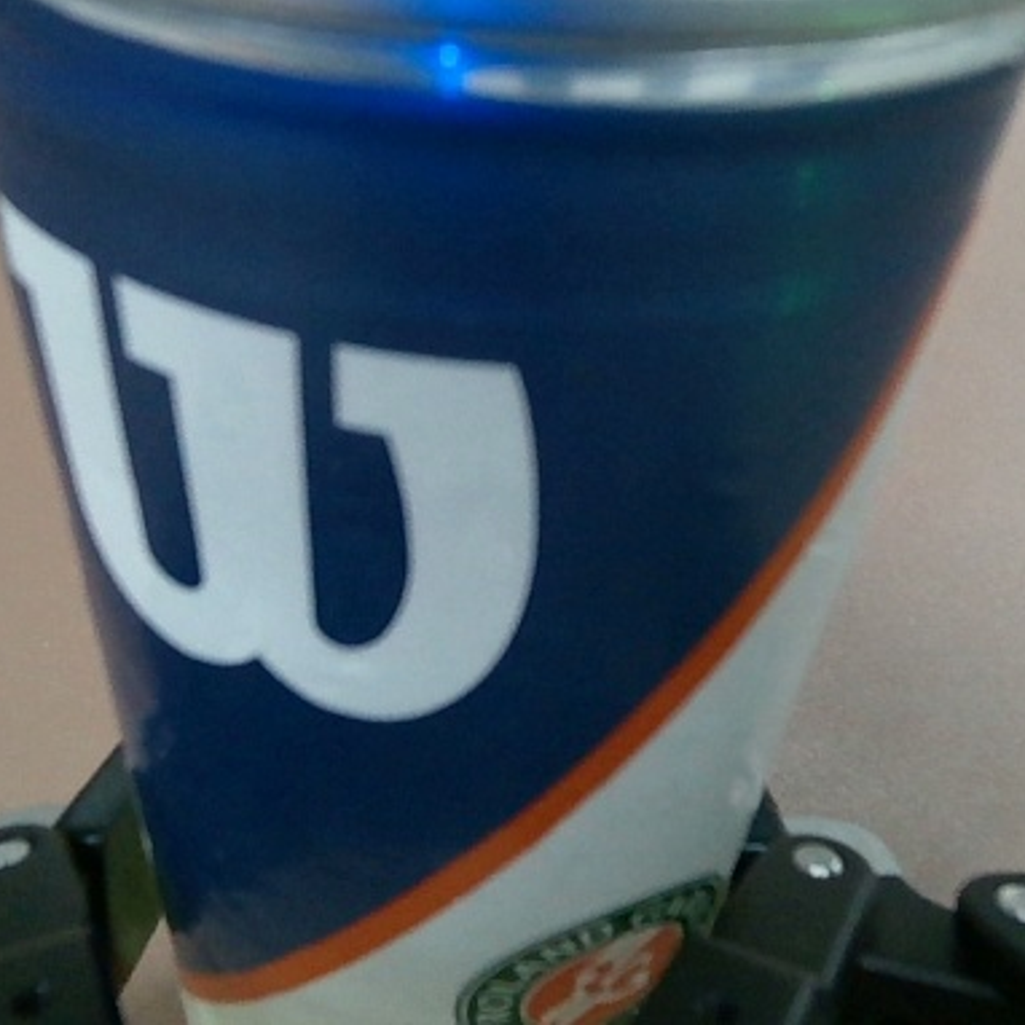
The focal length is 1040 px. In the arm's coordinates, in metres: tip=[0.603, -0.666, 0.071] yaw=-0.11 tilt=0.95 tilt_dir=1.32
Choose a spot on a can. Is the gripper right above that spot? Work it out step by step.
Can: pixel (470, 436)
Going straight down, the gripper lands at: (394, 959)
Offset right in the picture ≈ -0.012 m (measured parallel to the ground, though from here the point appears right of the landing spot)
Offset up in the picture ≈ -0.032 m (measured parallel to the ground, though from here the point appears above the landing spot)
Picture right, in the arm's axes = (cos(yaw), sin(yaw)) = (cos(-0.11), sin(-0.11)) = (0.994, -0.110)
Picture up, in the arm's axes = (-sin(yaw), cos(yaw)) = (0.110, 0.994)
Move = offset right * picture right + offset up * picture up = -0.012 * (0.994, -0.110) + (-0.032) * (0.110, 0.994) = (-0.015, -0.030) m
Target = tip + move = (0.603, -0.666) + (-0.015, -0.030) = (0.588, -0.696) m
Distance to move = sqrt((-0.015)^2 + (-0.030)^2) = 0.034 m
Lined up (within 0.02 m)? 0.034 >= 0.02, so no
